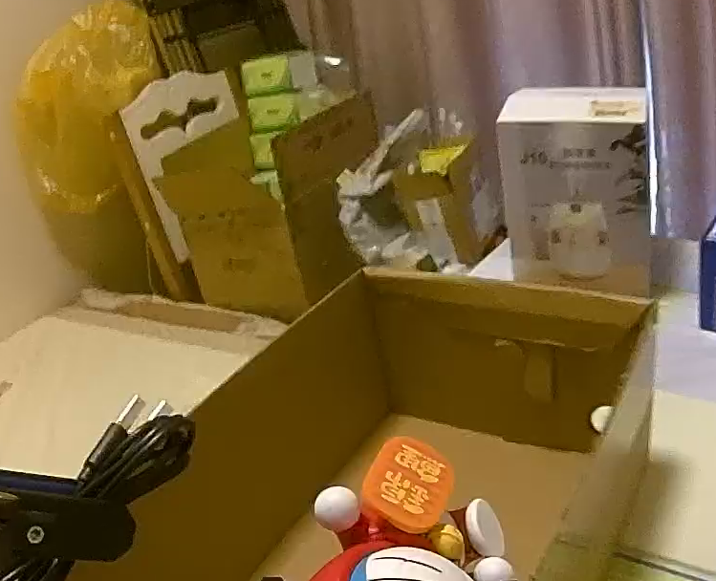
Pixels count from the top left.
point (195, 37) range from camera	1.79 m
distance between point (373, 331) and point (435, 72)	1.41 m
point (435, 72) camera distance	1.80 m
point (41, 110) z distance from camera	1.46 m
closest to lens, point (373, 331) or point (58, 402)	point (373, 331)
